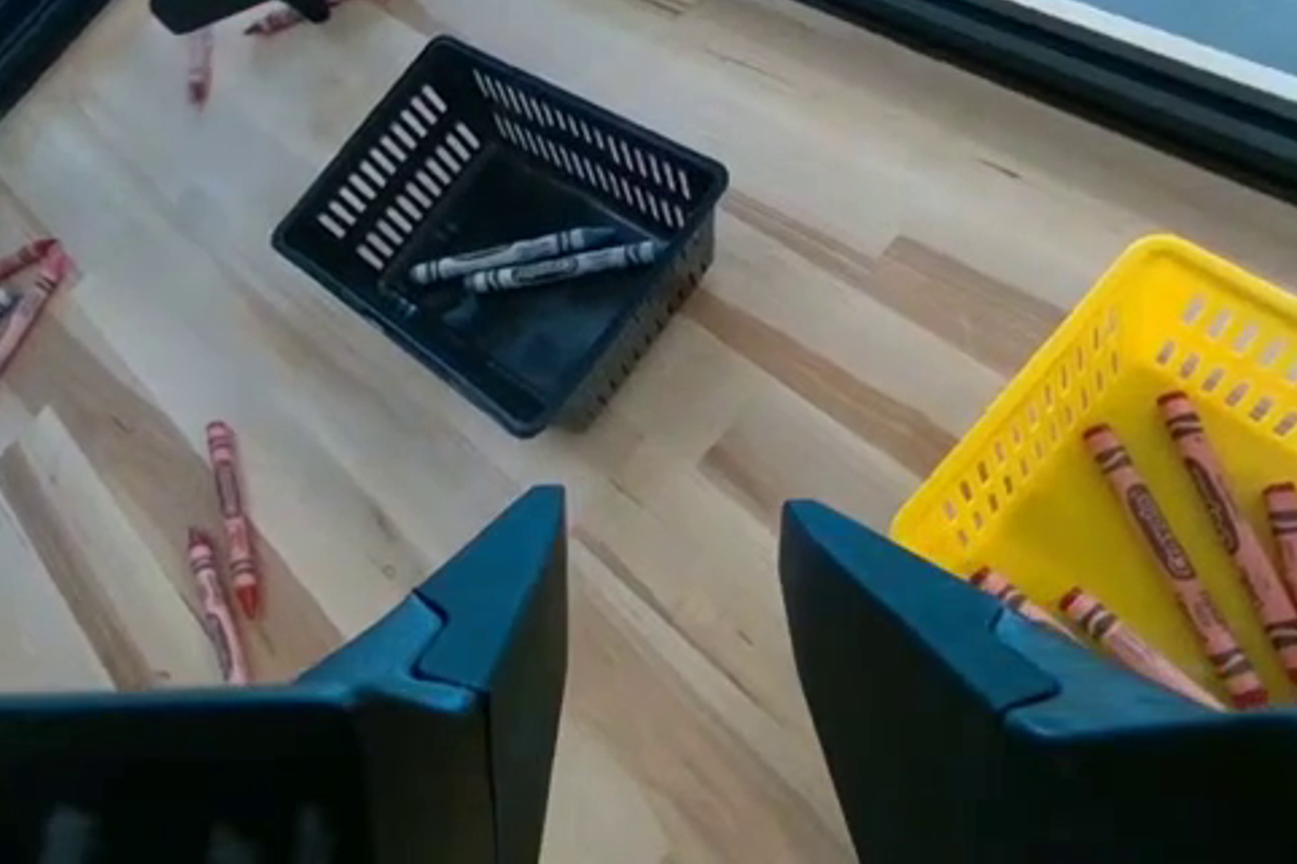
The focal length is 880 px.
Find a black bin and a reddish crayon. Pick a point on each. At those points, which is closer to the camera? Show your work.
Black bin: at (485, 162), depth ~ 39.3 cm
Reddish crayon: at (1228, 660), depth ~ 23.1 cm
Compare the depths: 23.1 < 39.3
Answer: reddish crayon
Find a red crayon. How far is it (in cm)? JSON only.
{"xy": [224, 450], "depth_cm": 38.7}
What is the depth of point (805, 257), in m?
0.328
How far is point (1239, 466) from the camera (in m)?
0.251
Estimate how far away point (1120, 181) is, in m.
0.298
